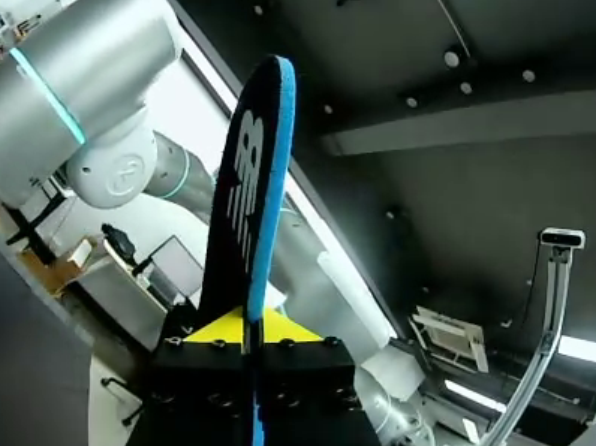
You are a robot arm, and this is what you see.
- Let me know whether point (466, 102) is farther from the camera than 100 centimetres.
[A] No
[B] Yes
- B
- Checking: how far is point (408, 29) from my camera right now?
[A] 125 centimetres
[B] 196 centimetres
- B
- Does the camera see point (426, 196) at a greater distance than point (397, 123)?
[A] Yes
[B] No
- A
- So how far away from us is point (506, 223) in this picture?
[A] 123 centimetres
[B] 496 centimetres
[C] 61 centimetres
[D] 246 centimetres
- D
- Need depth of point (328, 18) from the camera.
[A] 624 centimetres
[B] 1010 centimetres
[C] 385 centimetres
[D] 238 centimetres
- D
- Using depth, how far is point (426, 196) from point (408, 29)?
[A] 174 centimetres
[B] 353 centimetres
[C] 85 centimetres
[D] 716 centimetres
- A
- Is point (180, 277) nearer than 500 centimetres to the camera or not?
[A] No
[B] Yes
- B
